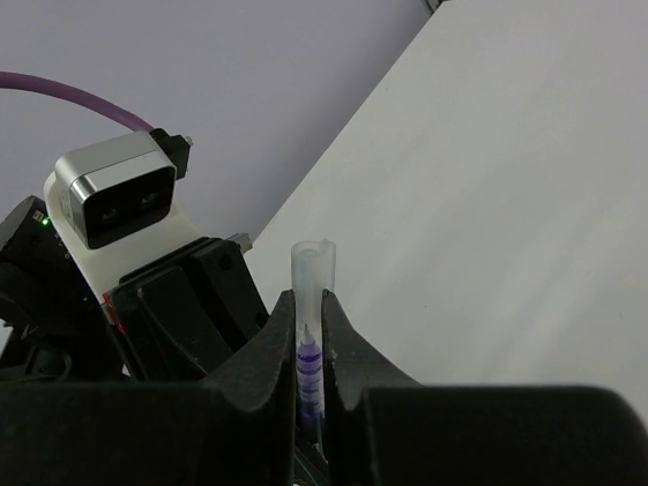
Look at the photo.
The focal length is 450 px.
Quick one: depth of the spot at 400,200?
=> Approx. 0.567 metres
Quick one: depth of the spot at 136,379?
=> Approx. 0.204 metres
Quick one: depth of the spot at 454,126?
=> Approx. 0.582 metres
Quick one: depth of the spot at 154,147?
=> Approx. 0.190 metres
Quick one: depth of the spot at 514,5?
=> Approx. 0.655 metres
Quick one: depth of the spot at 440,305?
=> Approx. 0.448 metres
